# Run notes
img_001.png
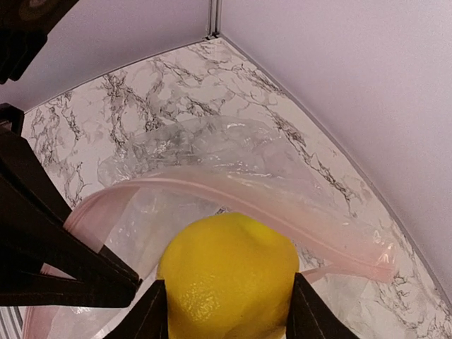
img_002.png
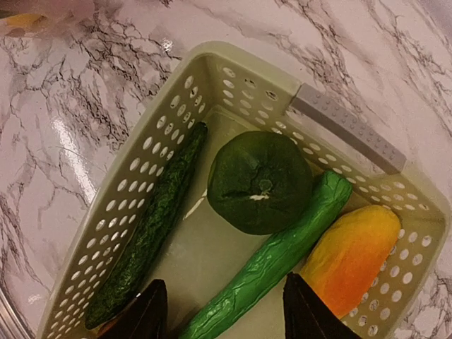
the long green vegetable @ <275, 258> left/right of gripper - Right
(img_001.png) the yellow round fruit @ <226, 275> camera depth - 0.078 m
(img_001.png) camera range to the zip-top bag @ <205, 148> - 0.461 m
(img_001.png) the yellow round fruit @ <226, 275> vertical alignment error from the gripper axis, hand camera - Up: 0.020 m
